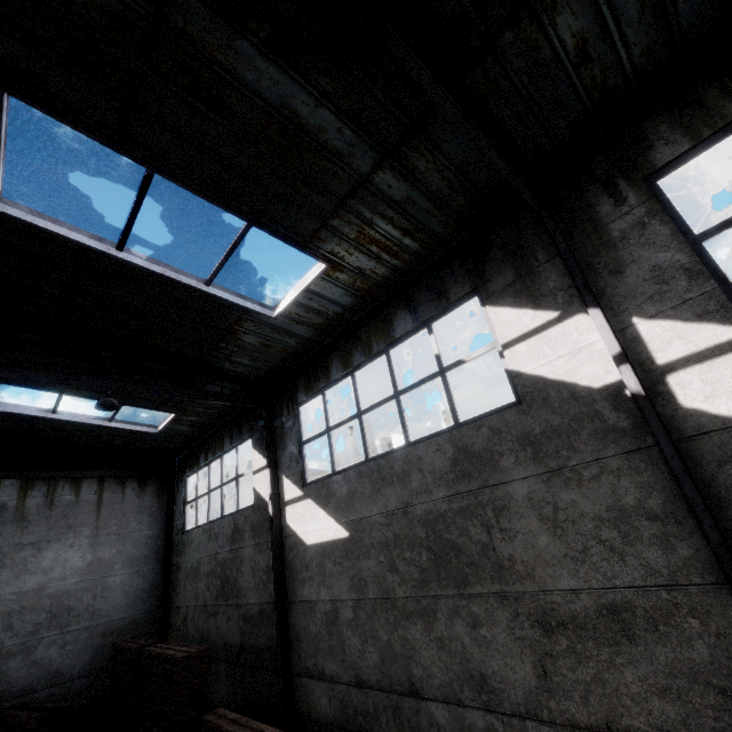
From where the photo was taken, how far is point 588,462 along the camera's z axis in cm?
447

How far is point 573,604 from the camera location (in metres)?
4.33

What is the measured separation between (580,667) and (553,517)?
1.59 meters

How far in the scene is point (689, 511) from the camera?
3748mm

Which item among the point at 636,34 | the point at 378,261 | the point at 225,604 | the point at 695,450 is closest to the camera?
the point at 695,450

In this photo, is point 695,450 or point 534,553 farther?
point 534,553

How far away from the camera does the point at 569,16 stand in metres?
3.91

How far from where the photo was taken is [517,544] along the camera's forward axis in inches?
193

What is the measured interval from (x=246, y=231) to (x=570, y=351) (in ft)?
17.0

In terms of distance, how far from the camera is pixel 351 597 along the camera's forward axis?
6.91m

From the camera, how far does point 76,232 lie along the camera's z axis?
18.8 feet

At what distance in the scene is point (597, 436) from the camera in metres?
4.45

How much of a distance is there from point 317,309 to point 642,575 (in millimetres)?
6543

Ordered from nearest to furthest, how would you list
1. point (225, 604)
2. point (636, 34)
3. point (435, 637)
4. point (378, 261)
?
1. point (636, 34)
2. point (435, 637)
3. point (378, 261)
4. point (225, 604)

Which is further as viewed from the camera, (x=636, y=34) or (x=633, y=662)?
(x=636, y=34)

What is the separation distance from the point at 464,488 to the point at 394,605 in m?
2.47

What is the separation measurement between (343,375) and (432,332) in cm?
255

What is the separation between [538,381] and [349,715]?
6.68 meters

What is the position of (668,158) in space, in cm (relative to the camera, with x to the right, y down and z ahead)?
(365, -250, 441)

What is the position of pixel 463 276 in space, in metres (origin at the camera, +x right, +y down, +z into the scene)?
(1.69, -1.55, 6.32)

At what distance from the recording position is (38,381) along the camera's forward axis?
6.97 meters

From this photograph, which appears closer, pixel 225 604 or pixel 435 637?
pixel 435 637

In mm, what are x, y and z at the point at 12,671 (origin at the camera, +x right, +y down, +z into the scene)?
(-10065, 8699, 10406)
